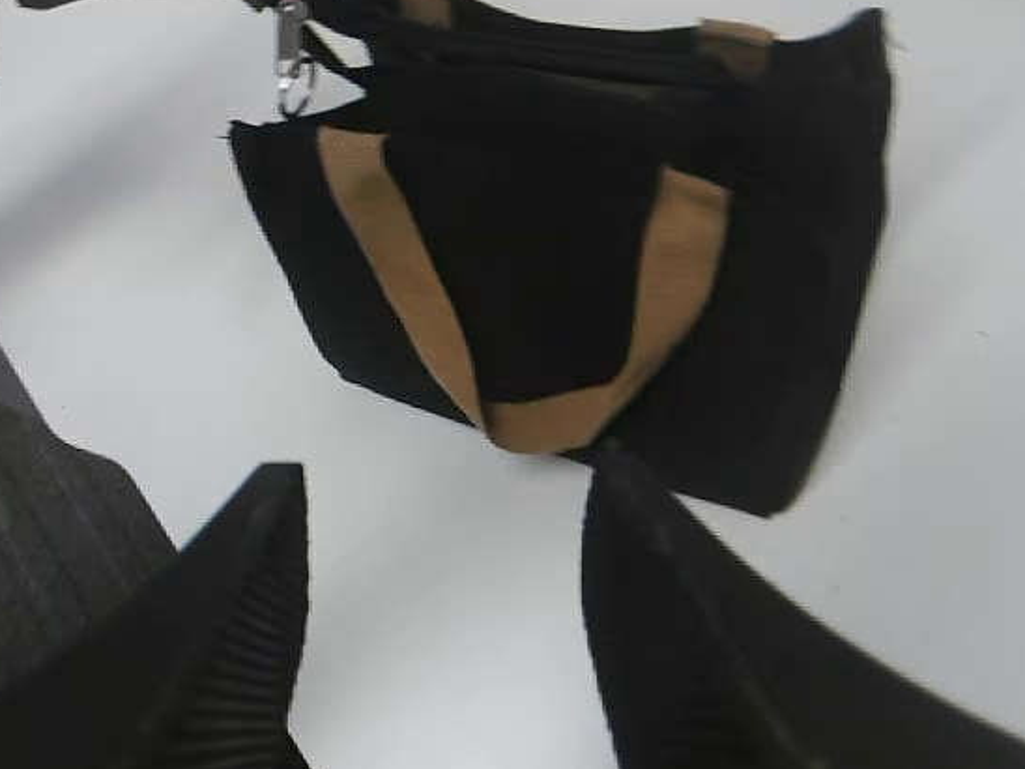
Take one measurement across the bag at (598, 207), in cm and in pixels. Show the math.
True size: about 23.2 cm
Opposite edges: (267, 124), (866, 274)
Size in the image = sqrt((866 - 267)^2 + (274 - 124)^2) = 617 px
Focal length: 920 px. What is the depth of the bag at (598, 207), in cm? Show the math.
Distance = focal length * true size / size in the image = 920 * 23.2 / 617 = 34.6 cm
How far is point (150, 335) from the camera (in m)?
0.559
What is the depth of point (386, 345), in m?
0.455
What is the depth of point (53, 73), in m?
0.661
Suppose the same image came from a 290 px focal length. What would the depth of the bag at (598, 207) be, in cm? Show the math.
Distance = focal length * true size / size in the image = 290 * 23.2 / 617 = 10.9 cm
